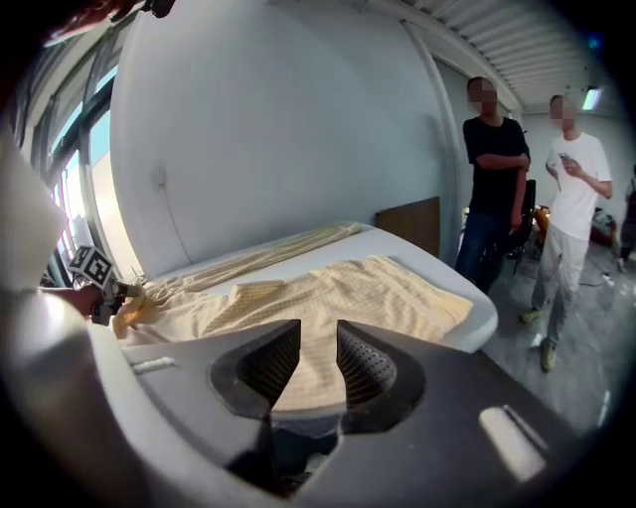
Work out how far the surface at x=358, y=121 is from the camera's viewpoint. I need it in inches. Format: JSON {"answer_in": 25.3}
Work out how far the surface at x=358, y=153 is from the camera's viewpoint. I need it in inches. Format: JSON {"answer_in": 27.6}
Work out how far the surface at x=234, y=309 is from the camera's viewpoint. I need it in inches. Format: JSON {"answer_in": 8.1}
